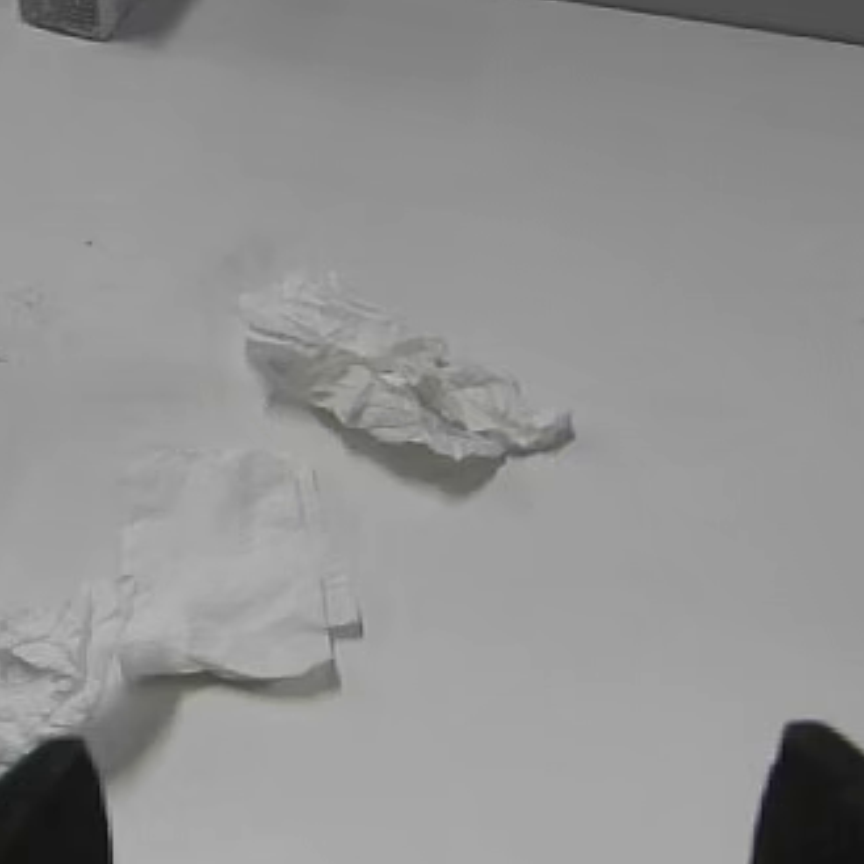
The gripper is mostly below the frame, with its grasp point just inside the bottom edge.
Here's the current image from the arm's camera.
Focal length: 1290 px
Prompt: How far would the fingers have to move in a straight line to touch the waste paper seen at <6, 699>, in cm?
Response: 24.8

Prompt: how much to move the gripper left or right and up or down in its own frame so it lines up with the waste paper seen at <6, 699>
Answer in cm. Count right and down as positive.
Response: (-11.1, 9.9)

